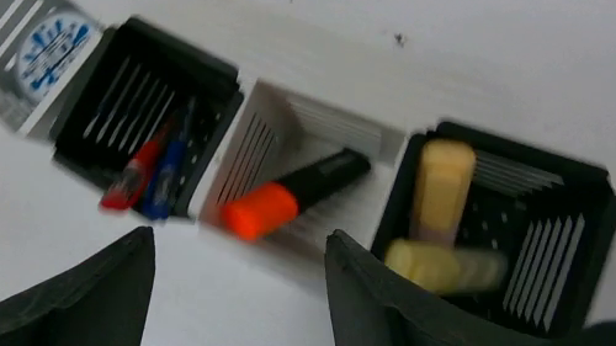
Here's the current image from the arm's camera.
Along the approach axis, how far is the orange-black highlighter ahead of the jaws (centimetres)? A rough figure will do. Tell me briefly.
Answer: About 8 cm, forward only.
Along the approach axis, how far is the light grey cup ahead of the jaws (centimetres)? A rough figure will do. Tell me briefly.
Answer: About 10 cm, forward only.
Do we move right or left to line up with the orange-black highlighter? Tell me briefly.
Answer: Confirmed: right.
